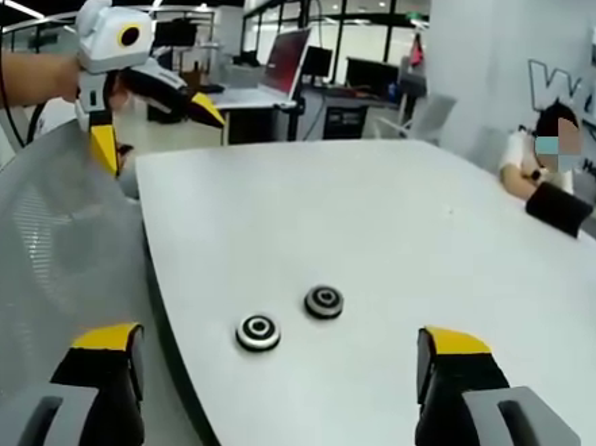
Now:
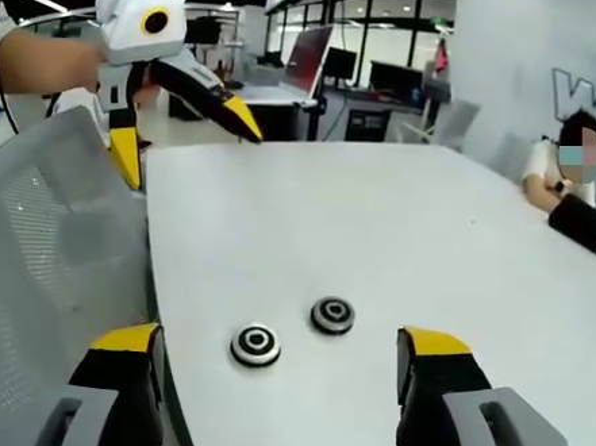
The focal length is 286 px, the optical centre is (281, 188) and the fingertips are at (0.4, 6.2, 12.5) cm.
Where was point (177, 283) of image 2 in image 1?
[179, 281]
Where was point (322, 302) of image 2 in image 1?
[314, 290]
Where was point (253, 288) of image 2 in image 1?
[250, 281]
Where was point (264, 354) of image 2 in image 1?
[266, 339]
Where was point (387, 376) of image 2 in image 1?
[383, 359]
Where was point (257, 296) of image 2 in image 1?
[254, 288]
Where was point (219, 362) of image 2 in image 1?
[226, 349]
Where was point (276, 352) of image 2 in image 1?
[276, 337]
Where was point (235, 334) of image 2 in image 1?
[239, 322]
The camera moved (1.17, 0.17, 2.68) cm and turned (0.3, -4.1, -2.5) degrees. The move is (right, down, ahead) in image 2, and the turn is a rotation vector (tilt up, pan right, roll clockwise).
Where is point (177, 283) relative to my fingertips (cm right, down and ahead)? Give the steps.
Match in image 1: (179, 281)
Lens distortion: too large to triangulate
Estimated depth ≈ 28.9 cm
Right of the camera ≈ -11.4 cm
Down from the camera ≈ 10.5 cm
From the fingertips = (right, down, depth) − fingertips = (-11.4, 10.5, 28.9) − (0.4, 6.2, 12.5) = (-11.8, 4.3, 16.4) cm
Between the fingers? no
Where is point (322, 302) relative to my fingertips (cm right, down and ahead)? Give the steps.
Match in image 1: (314, 290)
Lens distortion: small
Without the rotation = (314, 290) rotated by (-0.3, 4.1, 2.5) degrees = (330, 295)
Disparity in x = 330 − 322 = 8 px, too small to triangulate
Estimated depth ≈ 27.1 cm
Right of the camera ≈ 4.2 cm
Down from the camera ≈ 11.5 cm
From the fingertips = (right, down, depth) − fingertips = (4.2, 11.5, 27.1) − (0.4, 6.2, 12.5) = (3.8, 5.3, 14.6) cm
Between the fingers? no
